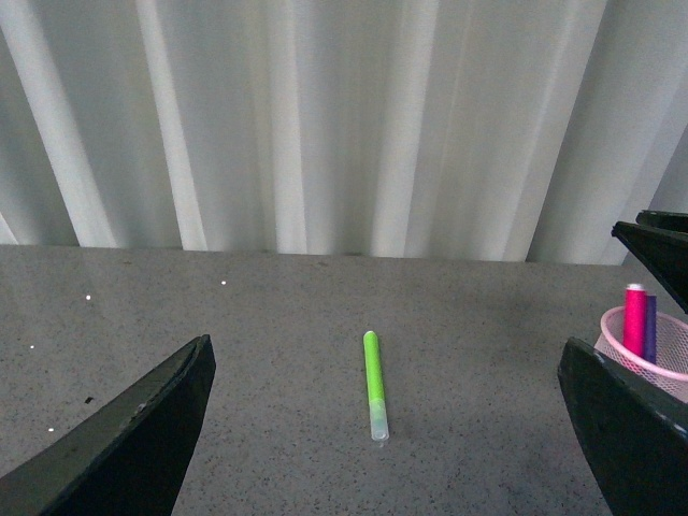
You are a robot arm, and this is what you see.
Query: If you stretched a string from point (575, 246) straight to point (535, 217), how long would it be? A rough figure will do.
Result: 0.09 m.
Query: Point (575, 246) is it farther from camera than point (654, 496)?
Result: Yes.
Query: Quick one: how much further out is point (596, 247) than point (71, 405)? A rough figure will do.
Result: 0.25 m.
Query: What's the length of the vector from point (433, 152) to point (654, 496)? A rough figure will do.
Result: 0.54 m.
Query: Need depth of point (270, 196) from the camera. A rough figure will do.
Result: 0.64 m.
